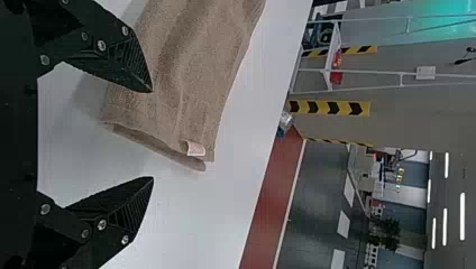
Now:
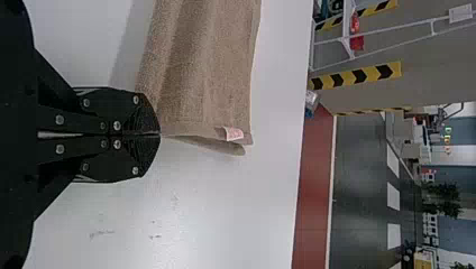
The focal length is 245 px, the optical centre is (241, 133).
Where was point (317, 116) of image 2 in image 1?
[288, 136]
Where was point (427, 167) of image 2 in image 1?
[377, 201]
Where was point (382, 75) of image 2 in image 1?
[353, 111]
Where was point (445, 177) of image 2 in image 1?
[391, 213]
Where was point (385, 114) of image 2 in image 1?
[350, 147]
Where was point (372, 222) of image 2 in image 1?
[320, 246]
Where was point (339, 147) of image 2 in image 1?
[303, 170]
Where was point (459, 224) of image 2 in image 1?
[396, 258]
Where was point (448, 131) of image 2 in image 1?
[401, 172]
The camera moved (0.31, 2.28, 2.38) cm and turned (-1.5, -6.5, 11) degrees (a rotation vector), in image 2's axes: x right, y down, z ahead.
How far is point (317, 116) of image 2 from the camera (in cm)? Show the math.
Match in image 1: (288, 136)
Lens distortion: small
Without the rotation = (288, 136) rotated by (1.5, 6.5, -11) degrees = (317, 118)
Disparity in y = 118 - 116 = 2 px, too small to triangulate
Depth: about 269.5 cm
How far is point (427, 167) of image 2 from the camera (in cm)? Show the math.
Match in image 1: (377, 201)
Lens distortion: small
Without the rotation = (377, 201) rotated by (1.5, 6.5, -11) degrees = (426, 167)
Disparity in x = 426 - 427 = -1 px, too small to triangulate
Depth: about 1197.7 cm
